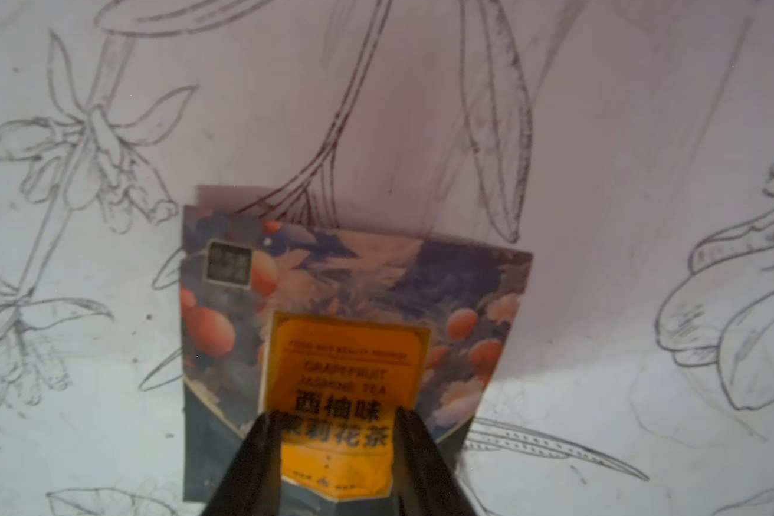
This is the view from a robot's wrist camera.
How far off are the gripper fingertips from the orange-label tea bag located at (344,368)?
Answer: 0.7 inches.
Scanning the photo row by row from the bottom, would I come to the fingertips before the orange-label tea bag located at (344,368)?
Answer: Yes.
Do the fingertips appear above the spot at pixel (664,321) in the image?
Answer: No.
